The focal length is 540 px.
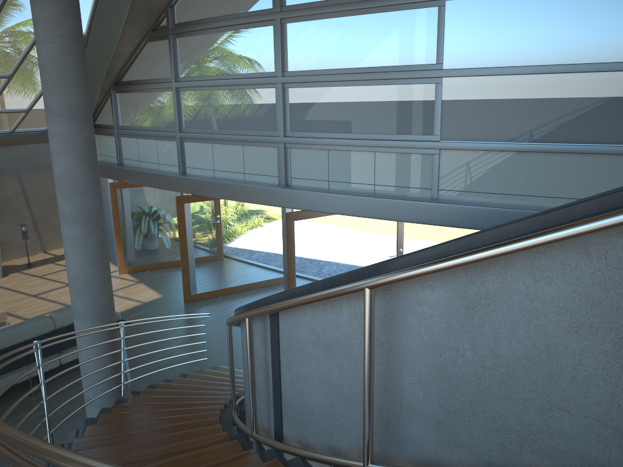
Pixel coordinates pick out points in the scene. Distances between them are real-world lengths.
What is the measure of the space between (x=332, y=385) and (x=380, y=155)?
5391mm

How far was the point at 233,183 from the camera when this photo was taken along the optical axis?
8.72 metres

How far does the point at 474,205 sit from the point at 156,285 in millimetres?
6756

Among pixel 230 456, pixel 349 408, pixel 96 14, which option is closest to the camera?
pixel 349 408

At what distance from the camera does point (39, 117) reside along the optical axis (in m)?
11.1

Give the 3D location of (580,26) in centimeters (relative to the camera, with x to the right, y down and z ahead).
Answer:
(292, -225, 586)

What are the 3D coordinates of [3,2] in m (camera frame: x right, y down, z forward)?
(-4.22, -3.17, 7.41)

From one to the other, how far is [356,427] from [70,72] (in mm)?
3848

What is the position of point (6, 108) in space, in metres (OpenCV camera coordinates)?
(-5.76, -2.36, 10.19)

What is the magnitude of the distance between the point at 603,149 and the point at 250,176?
510 cm

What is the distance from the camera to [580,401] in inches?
59.1

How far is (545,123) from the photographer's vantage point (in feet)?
20.5

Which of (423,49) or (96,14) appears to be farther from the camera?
(96,14)

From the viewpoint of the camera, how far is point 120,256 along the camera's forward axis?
1145cm

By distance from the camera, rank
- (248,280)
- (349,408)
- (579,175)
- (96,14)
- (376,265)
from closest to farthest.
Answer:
(376,265)
(349,408)
(579,175)
(96,14)
(248,280)

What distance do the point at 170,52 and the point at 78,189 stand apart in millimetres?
5457

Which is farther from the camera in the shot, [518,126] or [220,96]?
[220,96]

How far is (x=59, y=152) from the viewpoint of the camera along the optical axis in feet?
15.3

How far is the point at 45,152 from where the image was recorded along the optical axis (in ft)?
42.7

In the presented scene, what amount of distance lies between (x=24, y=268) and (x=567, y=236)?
12883mm

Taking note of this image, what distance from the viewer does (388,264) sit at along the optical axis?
1.87m

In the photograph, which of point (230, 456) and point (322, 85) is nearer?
point (230, 456)

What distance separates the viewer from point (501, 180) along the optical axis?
663cm
